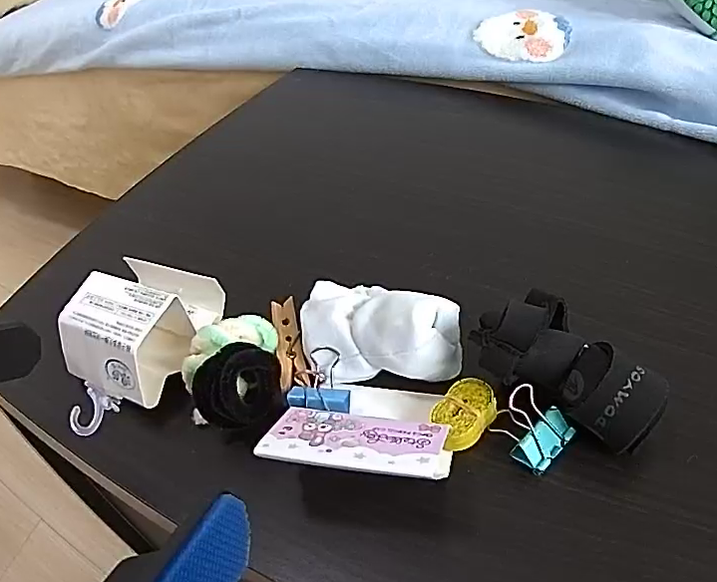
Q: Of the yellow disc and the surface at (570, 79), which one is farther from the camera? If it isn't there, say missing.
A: the surface at (570, 79)
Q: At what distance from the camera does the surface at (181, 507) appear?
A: 236 millimetres
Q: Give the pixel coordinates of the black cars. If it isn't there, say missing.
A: missing
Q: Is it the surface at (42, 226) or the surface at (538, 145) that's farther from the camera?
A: the surface at (42, 226)
